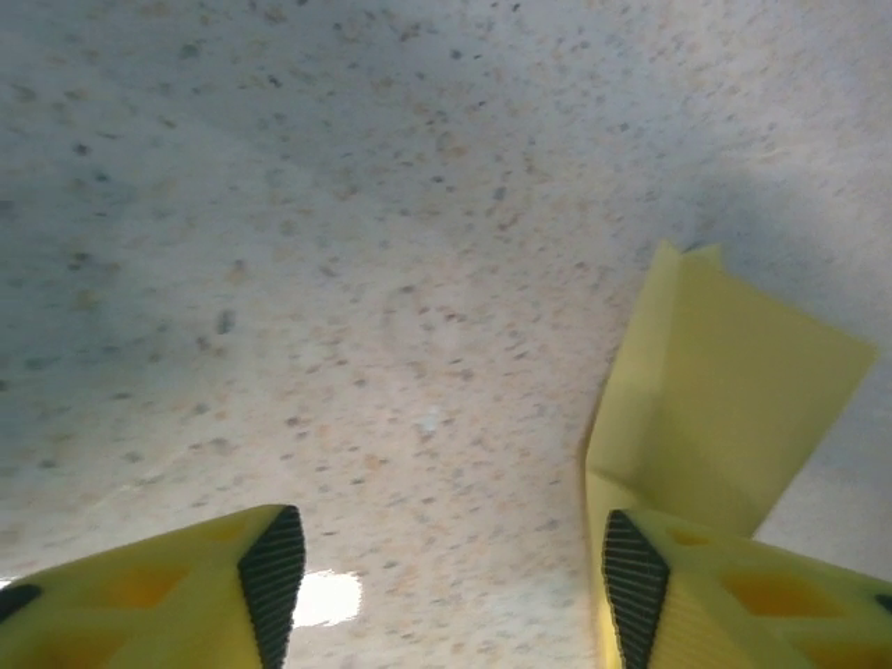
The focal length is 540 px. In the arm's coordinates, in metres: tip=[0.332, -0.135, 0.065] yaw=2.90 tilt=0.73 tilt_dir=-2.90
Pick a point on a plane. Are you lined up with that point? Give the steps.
Plane: pixel (732, 383)
Where the gripper would land if lowered straight down: (318, 441)
Error right in the image: about 0.175 m
Error up in the image: about -0.008 m, after correcting for the viewing angle (in raw pixels, the point is above the landing spot)
Image right, in the arm's axes = (cos(yaw), sin(yaw)) = (cos(2.90), sin(2.90)) = (-0.971, 0.239)
Image up, in the arm's axes = (-sin(yaw), cos(yaw)) = (-0.239, -0.971)
Move = error right * image right + error up * image up = 0.175 * (-0.971, 0.239) + (-0.008) * (-0.239, -0.971) = (-0.168, 0.050) m
New position = tip + move = (0.332, -0.135) + (-0.168, 0.050) = (0.164, -0.085) m
Length of the move = sqrt((-0.168)^2 + 0.050^2) = 0.175 m
Lined up (within 0.02 m)? 0.175 >= 0.02, so no
